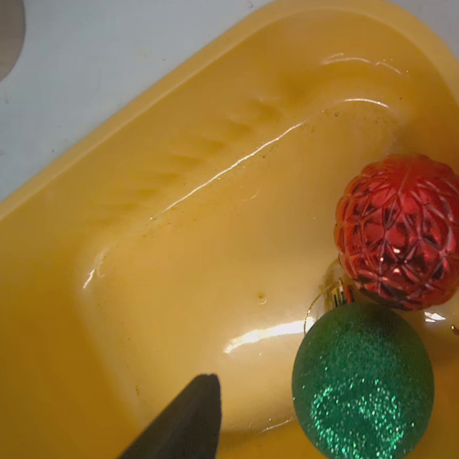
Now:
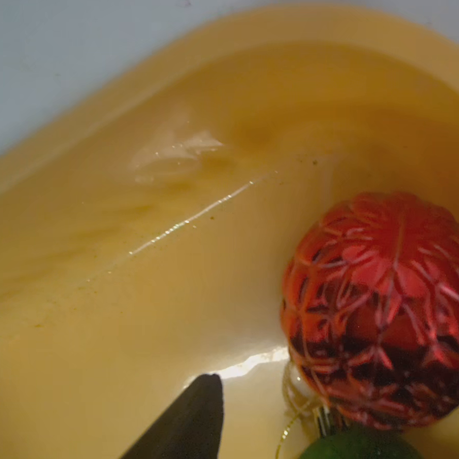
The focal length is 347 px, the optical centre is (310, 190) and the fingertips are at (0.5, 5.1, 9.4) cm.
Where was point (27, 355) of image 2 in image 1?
[133, 255]
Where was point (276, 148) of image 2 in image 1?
[308, 102]
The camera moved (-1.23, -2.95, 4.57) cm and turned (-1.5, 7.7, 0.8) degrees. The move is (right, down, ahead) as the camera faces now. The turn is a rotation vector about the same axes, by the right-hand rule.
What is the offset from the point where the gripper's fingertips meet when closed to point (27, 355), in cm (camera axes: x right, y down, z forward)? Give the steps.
Match in image 1: (133, 255)
Lens distortion: small
With the camera's turn undone = (133, 255) rotated by (1.5, -7.7, -0.8) degrees = (72, 254)
Parallax in y = 254 - 355 = -101 px
Pixels from centre = 254 - 190 = 64 px
Depth = (focal length · move down - pixels from centre · move ahead) / parallax = (347 · (-2.95) - 64 · 4.57) / (-101) = (-1023.65 - 292.48) / (-101) = -1316.13 / (-101) = 13.0 cm
Right of the camera ≈ -10.7 cm
Down from the camera ≈ 5.8 cm
Offset = (right, down, depth) - fingertips = (-10.7, 5.8, 13.0) - (0.5, 5.1, 9.4) = (-11.2, 0.7, 3.6) cm
Is that point where the fingertips would close? no
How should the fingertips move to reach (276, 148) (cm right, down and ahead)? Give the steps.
Match in image 1: (308, 102)
Lens distortion: small, but non-square pixels can throw off triangulation
Estimated depth ≈ 11.8 cm
Right of the camera = (x - centre x) · depth / focal length = (276 - 310) · 11.8 / 347 = -1.2 cm
Down from the camera = (y - centre y) · depth / focal length = (148 - 190) · 11.8 / 347 = -1.4 cm
Offset = (right, down, depth) - fingertips = (-1.2, -1.4, 11.8) - (0.5, 5.1, 9.4) = (-1.7, -6.5, 2.4) cm
Is that point where the fingertips would close? no
